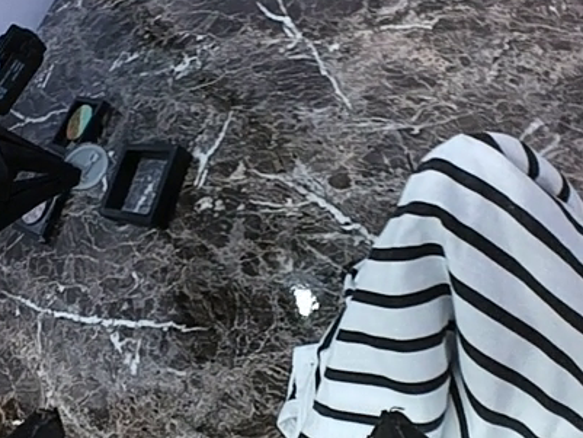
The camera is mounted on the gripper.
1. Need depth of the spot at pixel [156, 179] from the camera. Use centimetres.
Looks like 41.6 cm.
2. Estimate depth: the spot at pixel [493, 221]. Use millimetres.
176 mm, roughly.
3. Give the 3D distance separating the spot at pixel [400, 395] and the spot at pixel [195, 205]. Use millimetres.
Roughly 240 mm.
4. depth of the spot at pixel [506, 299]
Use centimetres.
I'd say 17.8 cm.
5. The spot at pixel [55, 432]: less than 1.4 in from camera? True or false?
False.
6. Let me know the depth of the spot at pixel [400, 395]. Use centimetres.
Estimated at 19.4 cm.
